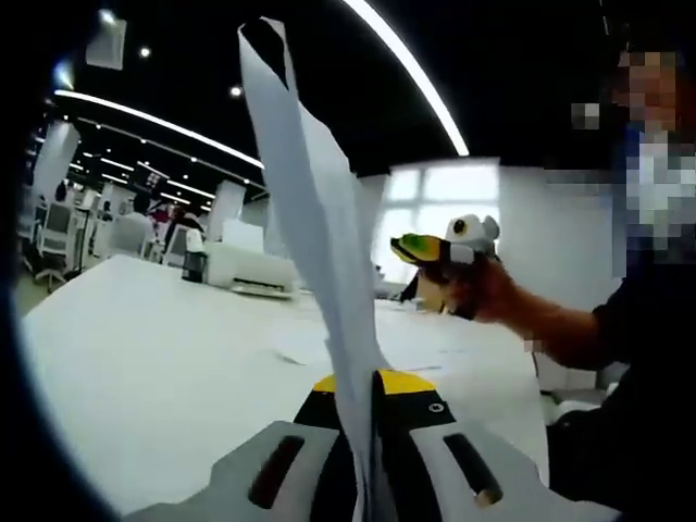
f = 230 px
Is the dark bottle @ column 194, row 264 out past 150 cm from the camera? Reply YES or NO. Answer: NO
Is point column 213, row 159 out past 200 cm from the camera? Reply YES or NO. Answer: YES
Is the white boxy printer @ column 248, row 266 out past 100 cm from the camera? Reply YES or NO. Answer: NO
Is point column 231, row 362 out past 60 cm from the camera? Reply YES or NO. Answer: NO
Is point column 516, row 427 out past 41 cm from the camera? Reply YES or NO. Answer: NO
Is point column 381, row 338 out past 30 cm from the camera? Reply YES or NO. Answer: YES
